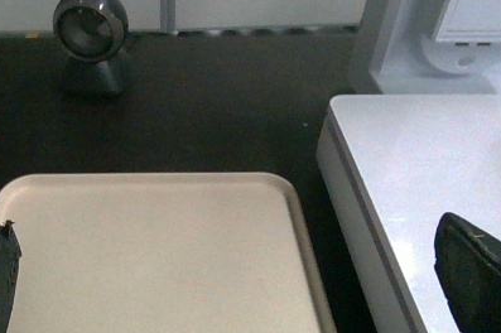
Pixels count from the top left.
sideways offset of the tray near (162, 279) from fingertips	Left 0.9 in
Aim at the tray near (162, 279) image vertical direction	Down
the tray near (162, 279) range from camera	17.6 in
